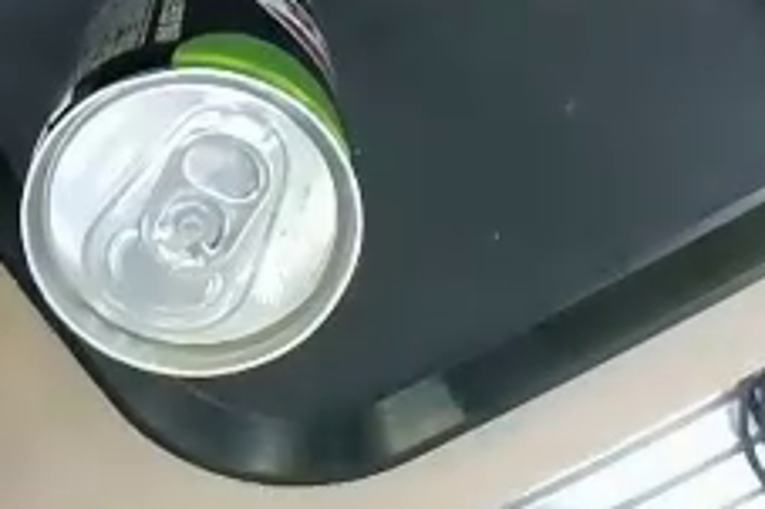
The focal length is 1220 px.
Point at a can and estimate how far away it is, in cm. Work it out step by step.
Pixel: (187, 203)
Edge pixels: (67, 92), (362, 218)
Span in the image = √((362 - 67)² + (218 - 92)²) = 321 px
Physical span ≈ 4.7 cm
Depth = focal length × physical span / span in the image = 1220 × 4.7 / 321 = 17.9 cm
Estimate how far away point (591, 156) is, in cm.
30.1
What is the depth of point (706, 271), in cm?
31.2
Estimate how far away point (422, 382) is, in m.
0.332
